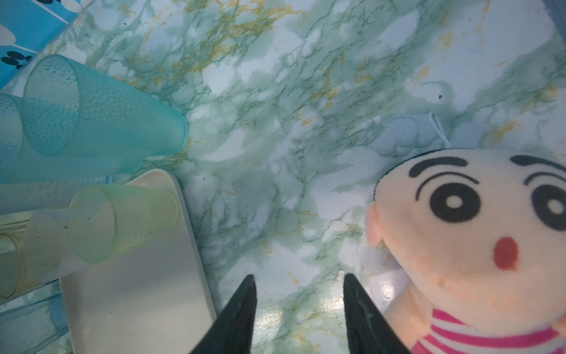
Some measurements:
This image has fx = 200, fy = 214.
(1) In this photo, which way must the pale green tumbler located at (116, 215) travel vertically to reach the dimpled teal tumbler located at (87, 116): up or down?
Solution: up
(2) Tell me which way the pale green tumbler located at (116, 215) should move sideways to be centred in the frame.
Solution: right
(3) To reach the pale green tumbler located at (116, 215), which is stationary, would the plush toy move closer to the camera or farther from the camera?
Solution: farther
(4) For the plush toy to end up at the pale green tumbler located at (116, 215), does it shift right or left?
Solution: left
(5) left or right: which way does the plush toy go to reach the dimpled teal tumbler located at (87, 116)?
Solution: left
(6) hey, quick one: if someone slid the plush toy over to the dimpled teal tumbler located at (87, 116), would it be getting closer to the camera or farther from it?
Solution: farther
